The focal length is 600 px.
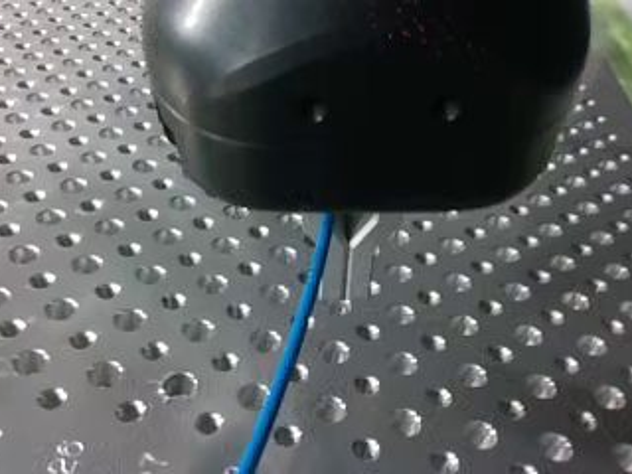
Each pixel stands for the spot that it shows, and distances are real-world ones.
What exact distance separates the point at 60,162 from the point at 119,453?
0.13 m

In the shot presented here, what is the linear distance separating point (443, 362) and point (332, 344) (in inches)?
1.29

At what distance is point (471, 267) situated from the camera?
0.698 feet

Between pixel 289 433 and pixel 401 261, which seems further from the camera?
pixel 401 261

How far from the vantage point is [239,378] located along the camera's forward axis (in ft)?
0.53

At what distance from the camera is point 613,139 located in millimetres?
312

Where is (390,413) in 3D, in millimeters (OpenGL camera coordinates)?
(20, -47, -159)

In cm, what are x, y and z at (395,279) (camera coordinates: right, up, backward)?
(2.7, -1.4, -20.2)

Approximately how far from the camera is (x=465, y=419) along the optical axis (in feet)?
0.53

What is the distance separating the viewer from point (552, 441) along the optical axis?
0.523ft

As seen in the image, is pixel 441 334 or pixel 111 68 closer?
pixel 441 334

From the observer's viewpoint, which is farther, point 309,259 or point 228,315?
point 309,259

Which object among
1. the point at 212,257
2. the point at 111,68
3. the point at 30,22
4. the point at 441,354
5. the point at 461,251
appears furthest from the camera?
the point at 30,22

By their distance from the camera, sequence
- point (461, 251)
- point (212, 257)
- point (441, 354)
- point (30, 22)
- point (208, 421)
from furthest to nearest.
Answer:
1. point (30, 22)
2. point (461, 251)
3. point (212, 257)
4. point (441, 354)
5. point (208, 421)

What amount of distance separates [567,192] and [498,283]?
0.08 metres

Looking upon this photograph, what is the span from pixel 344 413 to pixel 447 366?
37mm

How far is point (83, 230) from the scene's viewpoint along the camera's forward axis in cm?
20.1

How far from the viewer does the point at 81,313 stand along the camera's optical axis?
6.77 inches

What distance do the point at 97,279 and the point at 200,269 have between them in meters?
0.03

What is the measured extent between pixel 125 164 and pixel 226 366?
10.7 cm

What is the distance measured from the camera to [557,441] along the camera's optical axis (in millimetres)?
160

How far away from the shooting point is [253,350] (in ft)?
0.56

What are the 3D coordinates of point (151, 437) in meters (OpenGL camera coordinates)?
(-0.040, -0.049, -0.144)
